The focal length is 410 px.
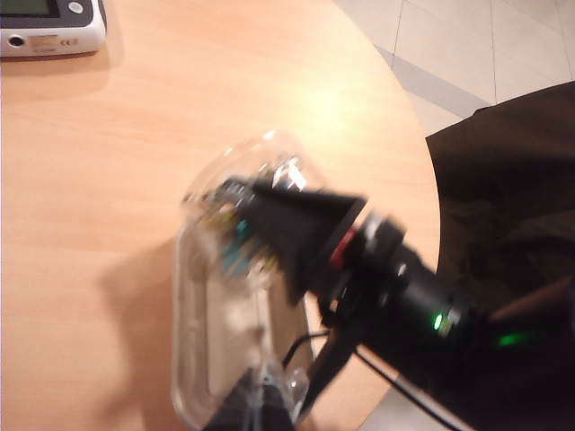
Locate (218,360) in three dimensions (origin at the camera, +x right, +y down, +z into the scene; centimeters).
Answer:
(-6.6, 12.4, 35.3)

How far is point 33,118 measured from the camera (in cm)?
39.4

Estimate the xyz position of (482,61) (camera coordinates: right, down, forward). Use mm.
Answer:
(1024, -852, 2249)

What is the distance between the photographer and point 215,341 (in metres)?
0.359

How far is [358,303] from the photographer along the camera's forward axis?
0.192 meters

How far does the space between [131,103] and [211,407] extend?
12.42 inches

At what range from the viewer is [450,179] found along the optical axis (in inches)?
32.58

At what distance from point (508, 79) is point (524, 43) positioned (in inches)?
17.50

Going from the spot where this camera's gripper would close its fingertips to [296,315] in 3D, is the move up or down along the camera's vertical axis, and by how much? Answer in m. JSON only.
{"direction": "down", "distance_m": 0.050}

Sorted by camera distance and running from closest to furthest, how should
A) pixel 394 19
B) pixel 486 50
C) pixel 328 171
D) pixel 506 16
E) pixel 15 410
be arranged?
1. pixel 15 410
2. pixel 328 171
3. pixel 394 19
4. pixel 486 50
5. pixel 506 16

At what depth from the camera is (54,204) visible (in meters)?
0.366

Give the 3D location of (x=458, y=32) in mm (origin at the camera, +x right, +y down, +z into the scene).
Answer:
(909, -1024, 2281)

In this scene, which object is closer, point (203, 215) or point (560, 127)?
point (203, 215)

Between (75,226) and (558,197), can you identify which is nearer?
(75,226)

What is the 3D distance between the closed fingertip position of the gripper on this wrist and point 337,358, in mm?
107

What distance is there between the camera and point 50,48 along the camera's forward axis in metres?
0.413

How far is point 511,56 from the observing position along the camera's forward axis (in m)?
2.390

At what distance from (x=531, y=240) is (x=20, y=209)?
710 mm

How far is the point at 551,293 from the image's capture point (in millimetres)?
176

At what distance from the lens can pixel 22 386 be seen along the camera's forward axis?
0.988 ft

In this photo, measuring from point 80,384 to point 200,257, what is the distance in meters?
0.138

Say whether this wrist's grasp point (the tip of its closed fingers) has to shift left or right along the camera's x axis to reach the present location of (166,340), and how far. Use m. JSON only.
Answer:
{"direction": "left", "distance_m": 0.101}

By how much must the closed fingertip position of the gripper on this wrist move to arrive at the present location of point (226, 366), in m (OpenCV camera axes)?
(-0.050, 0.092, 0.258)

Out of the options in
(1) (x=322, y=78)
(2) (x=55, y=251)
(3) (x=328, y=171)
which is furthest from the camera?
(1) (x=322, y=78)

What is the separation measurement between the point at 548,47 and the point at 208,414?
3.104 m

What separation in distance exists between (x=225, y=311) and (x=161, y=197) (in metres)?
0.130
